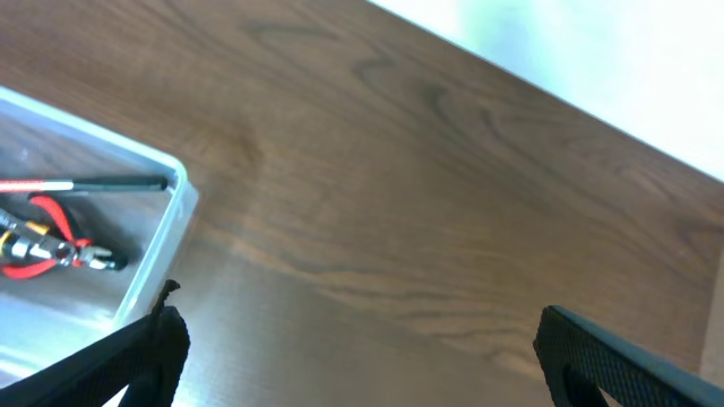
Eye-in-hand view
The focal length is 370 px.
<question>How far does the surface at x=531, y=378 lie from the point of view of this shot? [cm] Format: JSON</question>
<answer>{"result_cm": 42.7}</answer>
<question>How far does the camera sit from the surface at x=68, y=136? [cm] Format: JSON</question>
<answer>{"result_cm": 38.0}</answer>
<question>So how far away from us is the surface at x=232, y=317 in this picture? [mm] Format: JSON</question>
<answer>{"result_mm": 382}</answer>
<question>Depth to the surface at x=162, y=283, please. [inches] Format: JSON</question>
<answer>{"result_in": 14.8}</answer>
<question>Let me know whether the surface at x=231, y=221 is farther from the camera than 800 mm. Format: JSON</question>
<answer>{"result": false}</answer>
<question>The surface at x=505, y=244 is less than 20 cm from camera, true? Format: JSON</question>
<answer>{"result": false}</answer>
